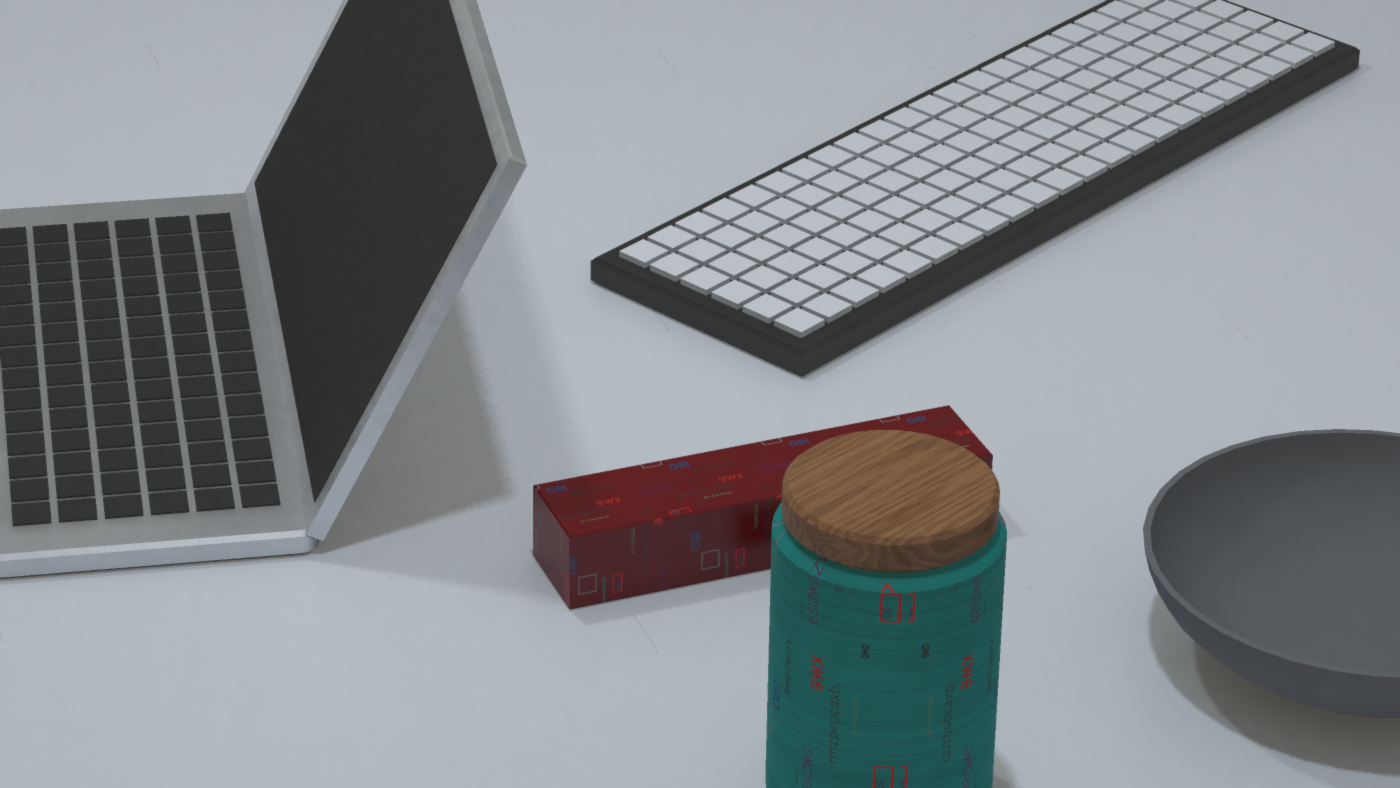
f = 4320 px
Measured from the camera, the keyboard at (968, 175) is 2.07 m away.
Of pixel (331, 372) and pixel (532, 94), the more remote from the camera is pixel (532, 94).
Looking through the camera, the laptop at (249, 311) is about 1.95 m away.
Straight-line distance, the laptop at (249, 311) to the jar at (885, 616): 0.49 m.
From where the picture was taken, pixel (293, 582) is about 1.78 m away.
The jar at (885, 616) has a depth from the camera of 1.56 m.
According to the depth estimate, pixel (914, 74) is 2.20 m from the camera.
